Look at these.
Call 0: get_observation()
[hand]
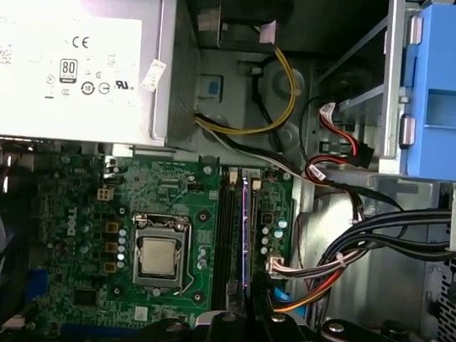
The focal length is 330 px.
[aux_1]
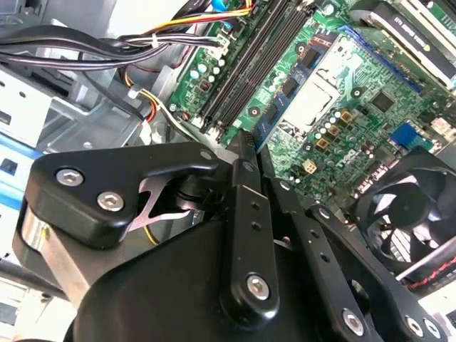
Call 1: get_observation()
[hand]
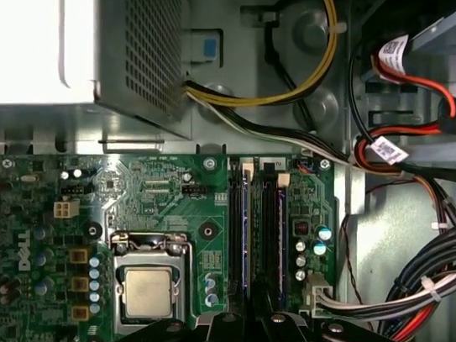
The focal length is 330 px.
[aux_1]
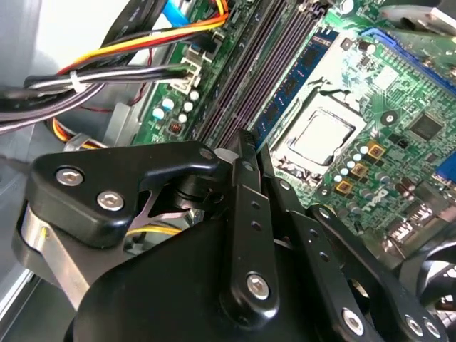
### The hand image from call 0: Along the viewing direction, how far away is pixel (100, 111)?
Pixel (100, 111) sits about 16.4 cm away.

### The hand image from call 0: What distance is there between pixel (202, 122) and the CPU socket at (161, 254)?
My estimate is 12.5 cm.

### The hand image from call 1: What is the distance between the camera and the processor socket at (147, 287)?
Maybe 21.0 cm.

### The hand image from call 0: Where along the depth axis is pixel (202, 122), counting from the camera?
Estimated at 29.1 cm.

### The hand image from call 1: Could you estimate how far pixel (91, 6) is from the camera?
Maybe 7.0 cm.

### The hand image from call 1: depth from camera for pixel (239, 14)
It's roughly 22.0 cm from the lens.

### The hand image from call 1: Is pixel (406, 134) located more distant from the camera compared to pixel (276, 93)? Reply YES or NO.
NO

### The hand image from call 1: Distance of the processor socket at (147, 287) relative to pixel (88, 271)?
roughly 4.1 cm

